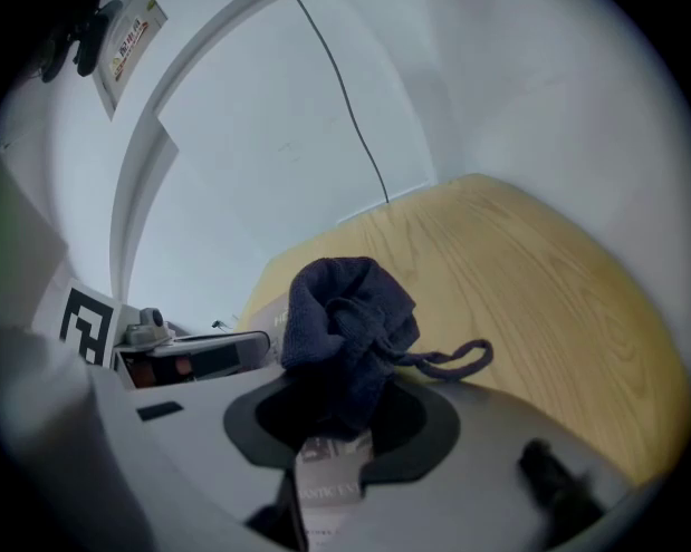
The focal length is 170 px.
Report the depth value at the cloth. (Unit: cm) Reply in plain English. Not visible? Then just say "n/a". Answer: From the viewpoint of this photo, the cloth is 9.7 cm away.
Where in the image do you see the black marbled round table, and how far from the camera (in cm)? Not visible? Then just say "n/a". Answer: n/a
